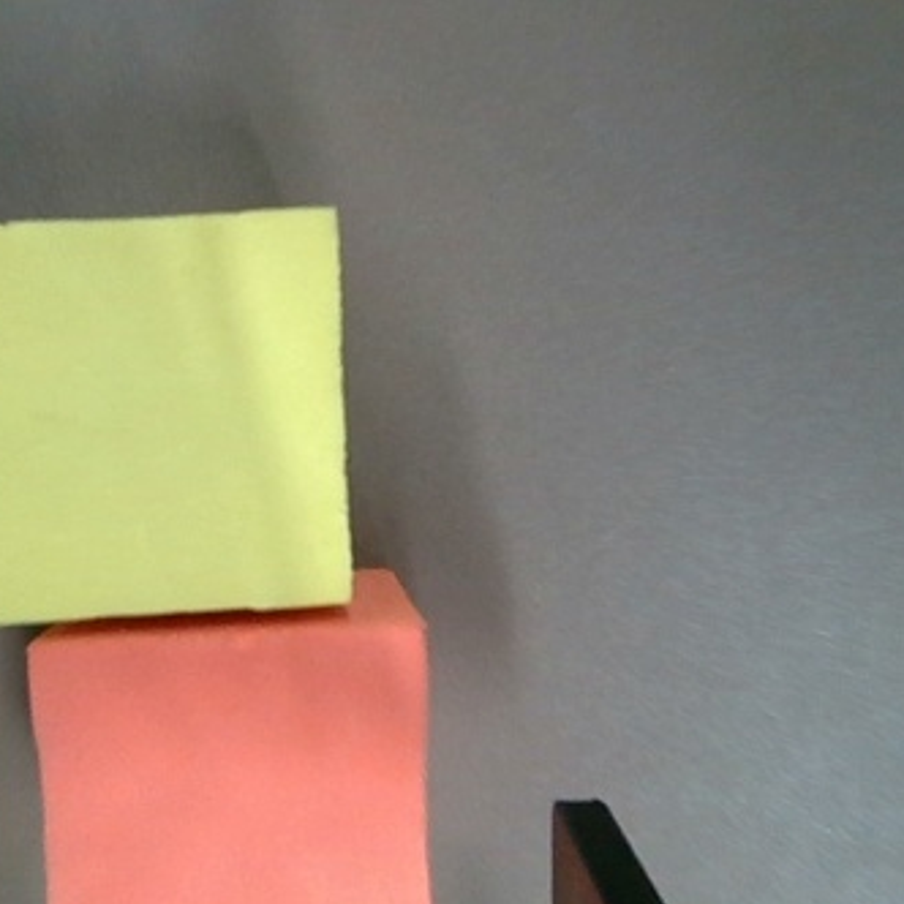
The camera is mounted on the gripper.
Compute the up-down displacement of the orange block from the gripper's pointing axis in the tool frame. I need it in centimetres. 1.6 cm up
How far to the side of the end effector does the orange block lie? I need it in centimetres. 0.1 cm left
